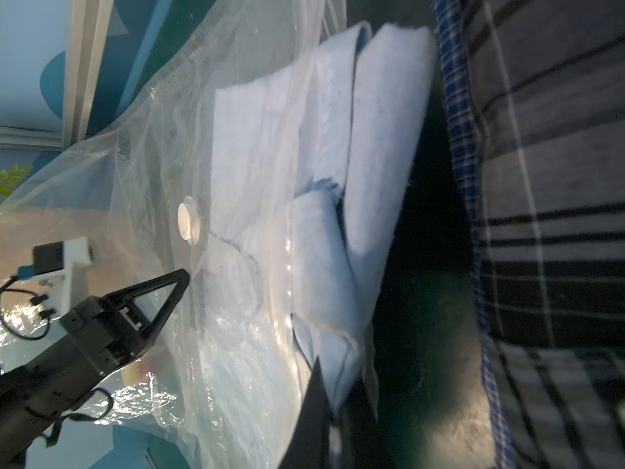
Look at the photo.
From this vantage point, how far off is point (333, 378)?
Point (333, 378) sits about 7.7 centimetres away.
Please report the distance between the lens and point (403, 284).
I'd say 13.2 centimetres.
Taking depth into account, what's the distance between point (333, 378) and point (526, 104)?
About 8.4 centimetres apart.
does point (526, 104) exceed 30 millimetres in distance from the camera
Yep.
